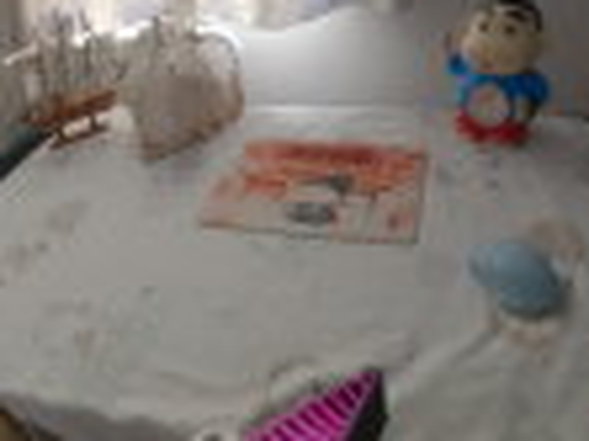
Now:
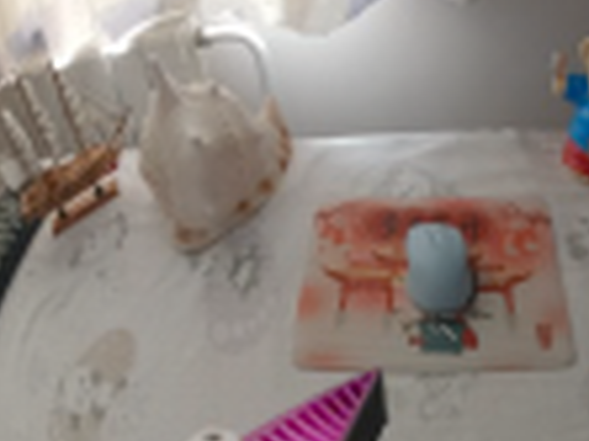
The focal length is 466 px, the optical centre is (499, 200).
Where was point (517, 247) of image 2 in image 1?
[392, 171]
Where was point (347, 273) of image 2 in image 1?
[255, 175]
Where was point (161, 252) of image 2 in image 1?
[127, 159]
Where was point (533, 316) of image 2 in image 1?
[388, 211]
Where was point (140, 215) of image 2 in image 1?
[120, 139]
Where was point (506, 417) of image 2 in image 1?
[342, 269]
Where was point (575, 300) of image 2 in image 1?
[430, 206]
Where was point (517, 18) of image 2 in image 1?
[443, 38]
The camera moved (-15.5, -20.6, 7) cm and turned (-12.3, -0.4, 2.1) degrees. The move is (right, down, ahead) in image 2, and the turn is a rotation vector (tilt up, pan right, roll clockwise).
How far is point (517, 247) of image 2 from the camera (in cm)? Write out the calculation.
Same point in image 1: (392, 171)
Lens distortion: small
Without the rotation = (392, 171) rotated by (12.3, 0.4, -2.1) degrees = (389, 72)
Parallax in y = 72 - 247 = -175 px
Pixels from centre = 72 - 200 = -128 px
Depth = (focal length * move down - pixels from centre * move ahead) / parallax = (466 * (-20.6) - (-128) * 7) / (-175) = (-9599.6 - (-896)) / (-175) = -8703.6 / (-175) = 49.7 cm
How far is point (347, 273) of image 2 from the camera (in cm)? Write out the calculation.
Same point in image 1: (255, 175)
Lens distortion: too large to triangulate
Estimated depth ~ 44.7 cm
